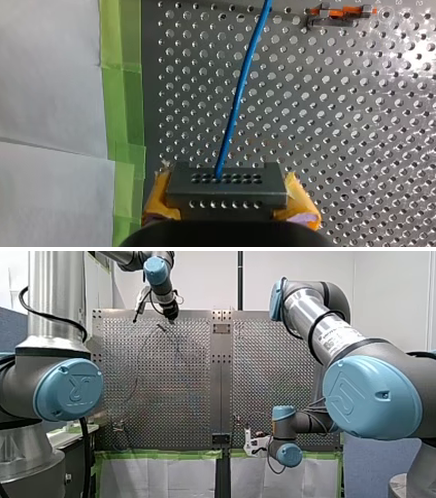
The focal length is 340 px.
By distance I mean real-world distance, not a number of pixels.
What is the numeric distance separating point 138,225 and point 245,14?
0.31 meters

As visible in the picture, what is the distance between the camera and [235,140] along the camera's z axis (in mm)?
412

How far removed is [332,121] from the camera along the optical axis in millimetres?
387

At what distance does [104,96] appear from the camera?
423 mm

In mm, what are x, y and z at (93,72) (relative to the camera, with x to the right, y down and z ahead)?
(-152, -63, 418)

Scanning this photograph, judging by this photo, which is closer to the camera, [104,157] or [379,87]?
[379,87]

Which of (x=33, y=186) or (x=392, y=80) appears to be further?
(x=33, y=186)

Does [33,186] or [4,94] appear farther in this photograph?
[33,186]

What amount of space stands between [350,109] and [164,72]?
0.22 meters

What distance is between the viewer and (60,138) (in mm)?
451

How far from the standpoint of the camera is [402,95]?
0.37 m

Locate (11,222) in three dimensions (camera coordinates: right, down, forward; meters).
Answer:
(-0.316, 0.152, 0.514)

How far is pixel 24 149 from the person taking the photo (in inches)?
18.28

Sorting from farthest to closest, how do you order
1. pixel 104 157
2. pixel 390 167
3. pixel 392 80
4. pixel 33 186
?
1. pixel 33 186
2. pixel 104 157
3. pixel 390 167
4. pixel 392 80

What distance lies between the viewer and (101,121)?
1.419 feet

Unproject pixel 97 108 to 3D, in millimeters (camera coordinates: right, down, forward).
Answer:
(-152, -20, 429)

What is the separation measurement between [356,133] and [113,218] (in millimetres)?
338

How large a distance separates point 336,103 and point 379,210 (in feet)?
0.48

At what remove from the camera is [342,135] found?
15.33 inches

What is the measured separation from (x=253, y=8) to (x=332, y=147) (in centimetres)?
18.5

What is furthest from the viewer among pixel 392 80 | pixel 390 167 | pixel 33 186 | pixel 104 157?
pixel 33 186

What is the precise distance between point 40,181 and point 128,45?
0.782 ft

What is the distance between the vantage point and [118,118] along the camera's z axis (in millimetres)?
427
